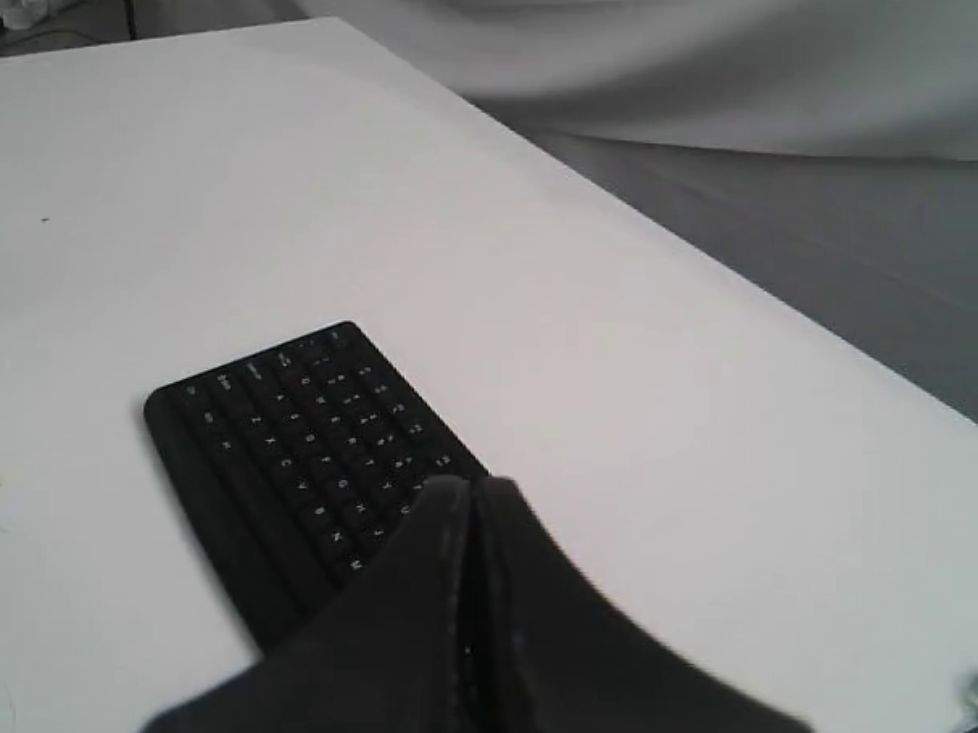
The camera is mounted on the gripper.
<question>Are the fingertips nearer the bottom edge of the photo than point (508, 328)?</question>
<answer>Yes.</answer>
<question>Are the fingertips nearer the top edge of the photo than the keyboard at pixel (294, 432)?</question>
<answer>No.</answer>
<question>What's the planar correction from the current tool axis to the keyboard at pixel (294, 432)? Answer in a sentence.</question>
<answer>To line the gripper up with the keyboard at pixel (294, 432) in its own frame, it should move 93mm left and 125mm down.</answer>
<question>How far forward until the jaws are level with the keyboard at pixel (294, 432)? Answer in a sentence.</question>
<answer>The approach depth from the fingertips to the keyboard at pixel (294, 432) is about 306mm.</answer>
